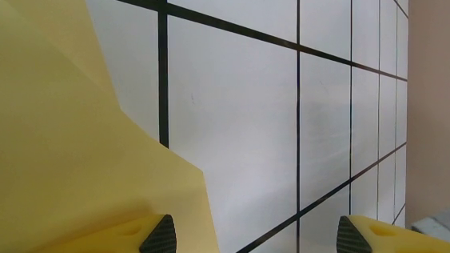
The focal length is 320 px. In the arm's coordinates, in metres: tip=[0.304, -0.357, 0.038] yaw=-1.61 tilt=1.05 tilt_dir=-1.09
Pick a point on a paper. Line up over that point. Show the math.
Paper: at (77, 161)
Spot straight below the gripper: (182, 211)
Gap right in the picture ~ -0.037 m
Gap up in the picture ~ 0.023 m
Picture right, in the arm's axes = (cos(yaw), sin(yaw)) = (cos(-1.61), sin(-1.61)) = (-0.039, -0.999)
Picture up, in the arm's axes = (-sin(yaw), cos(yaw)) = (0.999, -0.039)
Move = gap right * picture right + gap up * picture up = -0.037 * (-0.039, -0.999) + 0.023 * (0.999, -0.039) = (0.024, 0.036) m
New position = tip + move = (0.304, -0.357) + (0.024, 0.036) = (0.328, -0.321) m
Length of the move = sqrt(0.024**2 + 0.036**2) = 0.043 m
Lined up to begin with (within 0.02 m)? 0.043 >= 0.02, so no
